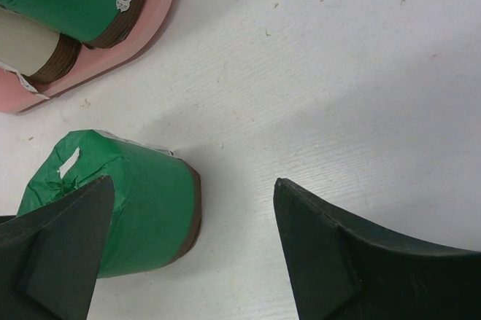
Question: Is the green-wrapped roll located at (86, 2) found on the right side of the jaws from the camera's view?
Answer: Nope.

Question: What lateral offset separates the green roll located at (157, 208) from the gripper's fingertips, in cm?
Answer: Left 2.9 cm.

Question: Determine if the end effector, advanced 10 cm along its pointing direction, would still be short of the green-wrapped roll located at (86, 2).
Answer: Yep.

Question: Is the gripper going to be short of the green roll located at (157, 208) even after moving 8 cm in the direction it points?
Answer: Nope.

